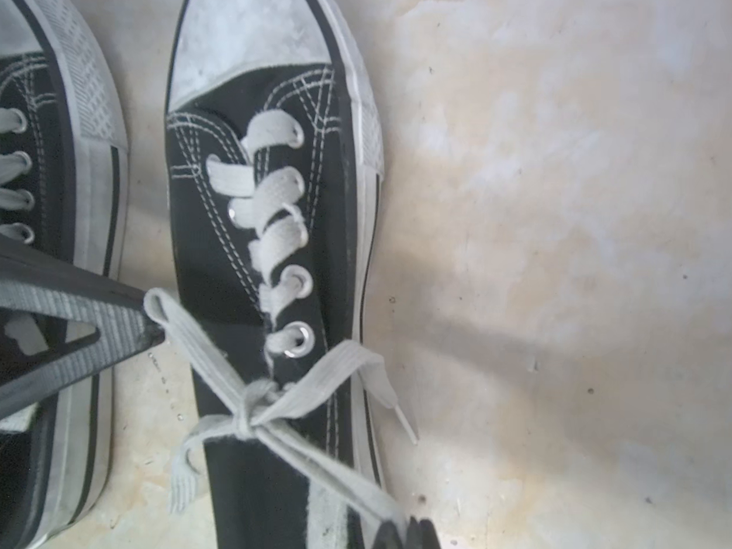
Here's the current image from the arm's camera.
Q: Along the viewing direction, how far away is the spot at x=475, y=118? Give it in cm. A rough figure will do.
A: 15
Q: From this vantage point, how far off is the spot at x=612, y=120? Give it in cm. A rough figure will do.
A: 14
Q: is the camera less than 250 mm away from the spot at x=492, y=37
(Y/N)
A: Y
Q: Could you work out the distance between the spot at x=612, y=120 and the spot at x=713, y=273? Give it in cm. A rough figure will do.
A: 6
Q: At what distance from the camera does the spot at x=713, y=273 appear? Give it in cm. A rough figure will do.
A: 12
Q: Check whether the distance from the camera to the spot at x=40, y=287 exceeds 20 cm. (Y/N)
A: N
